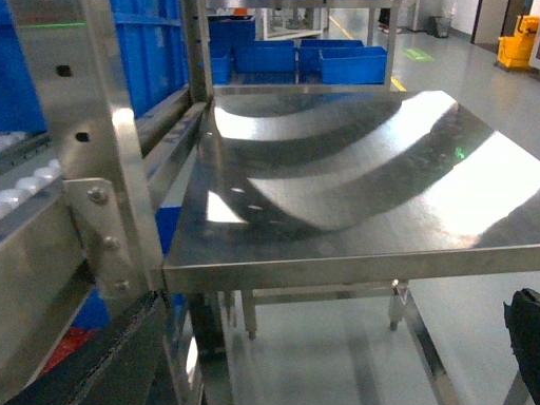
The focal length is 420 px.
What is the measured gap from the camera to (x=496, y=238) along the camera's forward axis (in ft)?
1.498

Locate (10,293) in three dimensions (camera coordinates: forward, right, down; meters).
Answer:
(0.283, -0.167, 0.059)

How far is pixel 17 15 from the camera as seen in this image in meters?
0.284

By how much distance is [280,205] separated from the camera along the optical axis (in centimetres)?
54.0

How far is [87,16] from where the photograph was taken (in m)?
0.285

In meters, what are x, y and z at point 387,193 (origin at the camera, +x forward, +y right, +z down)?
(0.555, 0.157, -0.012)

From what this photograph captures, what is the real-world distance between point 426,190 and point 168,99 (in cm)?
52.0

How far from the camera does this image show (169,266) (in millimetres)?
437

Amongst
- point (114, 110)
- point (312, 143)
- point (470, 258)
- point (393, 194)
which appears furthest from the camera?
point (312, 143)

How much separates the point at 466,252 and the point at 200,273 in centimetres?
28.0

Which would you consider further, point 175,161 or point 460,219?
point 175,161

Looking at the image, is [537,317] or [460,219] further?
[460,219]

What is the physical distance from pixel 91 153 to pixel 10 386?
0.169m

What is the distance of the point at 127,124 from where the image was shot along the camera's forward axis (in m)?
0.351

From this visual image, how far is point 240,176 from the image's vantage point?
2.024ft

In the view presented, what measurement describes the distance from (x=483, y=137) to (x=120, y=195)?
616mm

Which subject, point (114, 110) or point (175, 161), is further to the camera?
point (175, 161)

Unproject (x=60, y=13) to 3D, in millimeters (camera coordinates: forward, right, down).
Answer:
(281, -134, -122)

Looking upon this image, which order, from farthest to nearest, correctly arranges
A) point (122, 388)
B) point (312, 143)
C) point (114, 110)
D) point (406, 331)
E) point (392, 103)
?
point (406, 331), point (392, 103), point (312, 143), point (114, 110), point (122, 388)

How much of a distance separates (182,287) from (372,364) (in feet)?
3.440

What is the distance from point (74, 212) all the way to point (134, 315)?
30.5 centimetres

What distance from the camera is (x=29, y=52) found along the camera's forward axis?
296mm

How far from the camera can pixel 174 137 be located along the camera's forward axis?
2.231 feet
